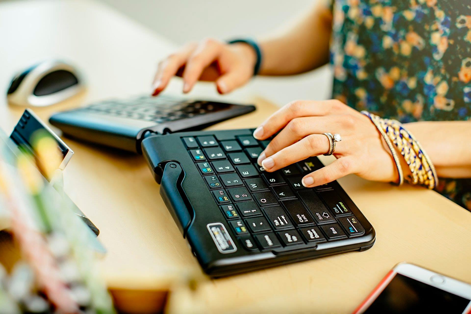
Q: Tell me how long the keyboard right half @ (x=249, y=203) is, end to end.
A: About 0.173 metres.
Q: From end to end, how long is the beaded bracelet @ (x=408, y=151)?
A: About 0.087 metres.
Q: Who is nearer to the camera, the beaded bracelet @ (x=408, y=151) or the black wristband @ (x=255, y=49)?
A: The beaded bracelet.
